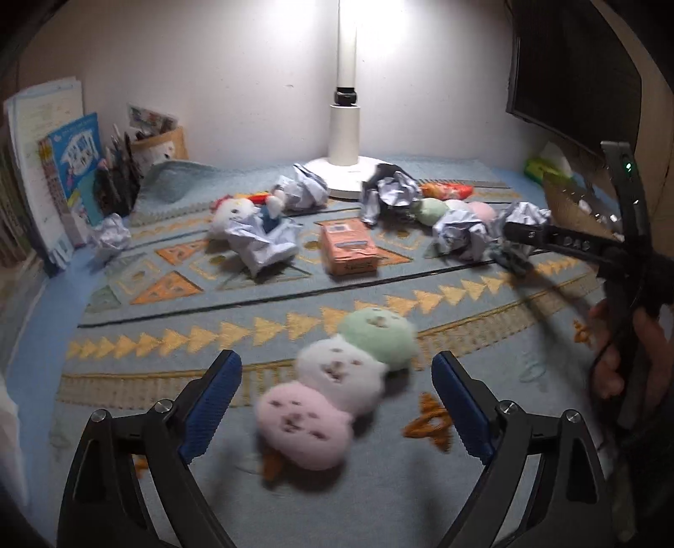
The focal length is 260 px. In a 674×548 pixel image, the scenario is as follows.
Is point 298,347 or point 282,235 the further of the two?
point 282,235

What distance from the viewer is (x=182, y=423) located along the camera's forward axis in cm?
6.1

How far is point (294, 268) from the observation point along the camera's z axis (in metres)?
0.23

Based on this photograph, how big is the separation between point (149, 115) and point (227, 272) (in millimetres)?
305

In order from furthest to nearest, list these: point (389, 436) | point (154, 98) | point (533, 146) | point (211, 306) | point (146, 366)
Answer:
1. point (533, 146)
2. point (154, 98)
3. point (211, 306)
4. point (146, 366)
5. point (389, 436)

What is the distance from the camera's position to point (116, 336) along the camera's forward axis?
16.8 centimetres

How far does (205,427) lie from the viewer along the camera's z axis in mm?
72

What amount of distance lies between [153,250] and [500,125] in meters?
0.71

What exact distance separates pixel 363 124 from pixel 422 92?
0.14 metres

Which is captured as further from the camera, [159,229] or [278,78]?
[278,78]

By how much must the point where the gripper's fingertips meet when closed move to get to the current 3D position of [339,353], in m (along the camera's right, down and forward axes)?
(0.003, 0.004, 0.005)

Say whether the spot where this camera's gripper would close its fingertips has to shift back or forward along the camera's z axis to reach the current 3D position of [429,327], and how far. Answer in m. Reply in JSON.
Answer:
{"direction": "forward", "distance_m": 0.055}

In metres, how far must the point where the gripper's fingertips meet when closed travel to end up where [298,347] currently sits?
0.05

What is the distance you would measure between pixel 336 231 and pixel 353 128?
21.2 cm

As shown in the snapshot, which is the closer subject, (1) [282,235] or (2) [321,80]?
(1) [282,235]

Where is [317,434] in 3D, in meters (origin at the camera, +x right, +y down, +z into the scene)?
(-0.008, 0.070, 0.104)

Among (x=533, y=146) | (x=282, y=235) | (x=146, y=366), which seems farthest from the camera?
(x=533, y=146)

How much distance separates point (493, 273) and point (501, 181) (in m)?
0.34

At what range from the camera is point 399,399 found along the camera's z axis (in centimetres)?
14.6

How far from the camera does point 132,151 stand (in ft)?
0.89

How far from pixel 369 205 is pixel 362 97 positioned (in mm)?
252

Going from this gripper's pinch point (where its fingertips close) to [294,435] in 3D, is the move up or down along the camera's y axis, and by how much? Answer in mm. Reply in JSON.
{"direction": "down", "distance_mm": 35}

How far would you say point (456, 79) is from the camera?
354mm

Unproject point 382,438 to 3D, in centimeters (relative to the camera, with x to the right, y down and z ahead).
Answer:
(2.8, 9.1, 12.9)

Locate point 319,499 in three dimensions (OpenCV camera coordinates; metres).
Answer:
(-0.008, 0.116, 0.102)

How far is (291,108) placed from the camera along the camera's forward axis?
0.36 metres

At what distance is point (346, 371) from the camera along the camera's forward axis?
0.419 feet
